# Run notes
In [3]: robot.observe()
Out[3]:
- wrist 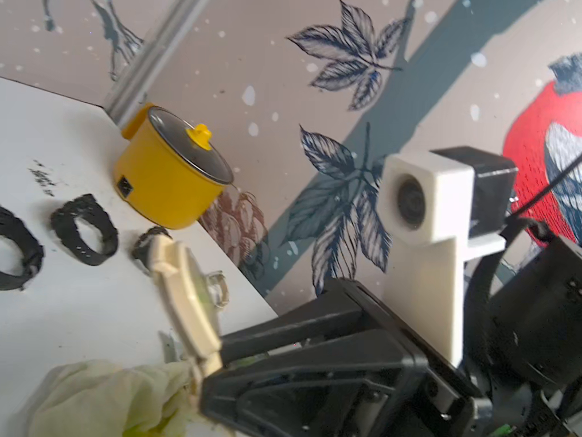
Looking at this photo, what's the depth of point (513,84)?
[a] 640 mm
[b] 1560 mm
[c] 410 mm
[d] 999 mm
[a] 640 mm
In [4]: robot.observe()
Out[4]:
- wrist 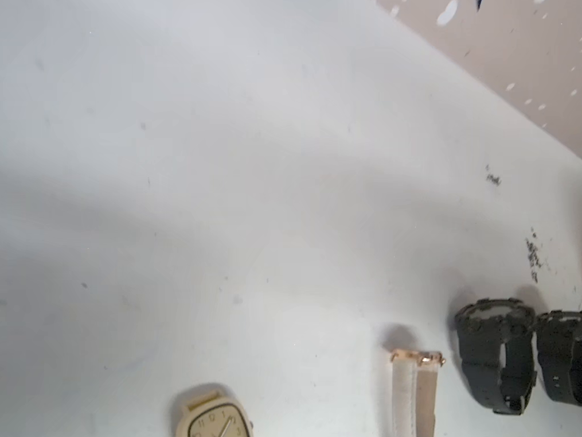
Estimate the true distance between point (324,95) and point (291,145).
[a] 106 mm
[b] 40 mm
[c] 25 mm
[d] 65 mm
[d] 65 mm
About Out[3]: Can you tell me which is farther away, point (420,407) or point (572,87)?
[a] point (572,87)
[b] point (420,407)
[a] point (572,87)
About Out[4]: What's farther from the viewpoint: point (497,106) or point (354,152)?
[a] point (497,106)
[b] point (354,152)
[a] point (497,106)
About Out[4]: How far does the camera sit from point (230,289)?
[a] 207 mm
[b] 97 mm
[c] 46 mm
[a] 207 mm
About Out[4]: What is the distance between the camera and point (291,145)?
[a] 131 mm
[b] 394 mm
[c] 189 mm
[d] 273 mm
[d] 273 mm
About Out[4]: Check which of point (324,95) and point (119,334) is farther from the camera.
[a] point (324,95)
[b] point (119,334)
[a] point (324,95)
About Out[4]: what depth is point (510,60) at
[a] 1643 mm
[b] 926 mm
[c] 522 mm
[c] 522 mm
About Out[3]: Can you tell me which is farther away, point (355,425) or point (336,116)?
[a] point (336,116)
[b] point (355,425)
[a] point (336,116)
